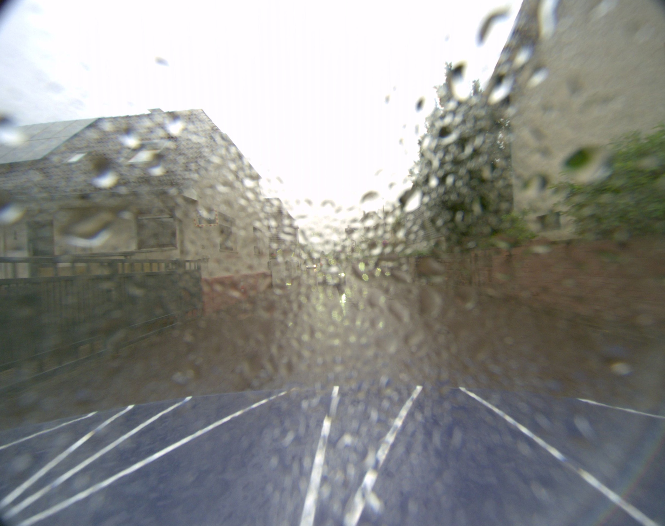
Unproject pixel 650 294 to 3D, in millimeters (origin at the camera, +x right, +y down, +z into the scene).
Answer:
(4632, 463, 3498)

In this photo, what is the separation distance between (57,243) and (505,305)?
43.0 feet

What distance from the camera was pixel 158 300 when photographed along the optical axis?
5.51 m

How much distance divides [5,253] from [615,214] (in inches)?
591

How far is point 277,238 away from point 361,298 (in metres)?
18.8

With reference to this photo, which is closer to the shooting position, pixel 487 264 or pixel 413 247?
pixel 487 264

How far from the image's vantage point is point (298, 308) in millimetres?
8901

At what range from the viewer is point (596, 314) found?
421 cm

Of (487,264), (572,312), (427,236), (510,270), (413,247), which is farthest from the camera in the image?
(413,247)

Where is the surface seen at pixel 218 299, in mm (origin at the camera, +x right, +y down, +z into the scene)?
(-3672, 1172, 8037)

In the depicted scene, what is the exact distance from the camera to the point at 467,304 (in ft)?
23.8

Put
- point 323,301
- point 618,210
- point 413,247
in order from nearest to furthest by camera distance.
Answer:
point 618,210, point 323,301, point 413,247

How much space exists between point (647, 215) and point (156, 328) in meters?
8.71

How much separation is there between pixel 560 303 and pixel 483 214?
3785 mm

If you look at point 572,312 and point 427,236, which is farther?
point 427,236

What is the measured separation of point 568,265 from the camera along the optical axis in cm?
472

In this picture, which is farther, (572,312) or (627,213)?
(572,312)

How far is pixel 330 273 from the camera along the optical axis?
1523cm

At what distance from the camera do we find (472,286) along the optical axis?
26.5 ft

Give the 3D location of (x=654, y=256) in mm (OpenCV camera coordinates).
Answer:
(4621, -97, 3443)

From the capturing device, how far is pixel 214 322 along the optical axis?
23.2 ft

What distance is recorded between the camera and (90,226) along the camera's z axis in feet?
24.5

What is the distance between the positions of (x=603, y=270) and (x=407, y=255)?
40.8 feet
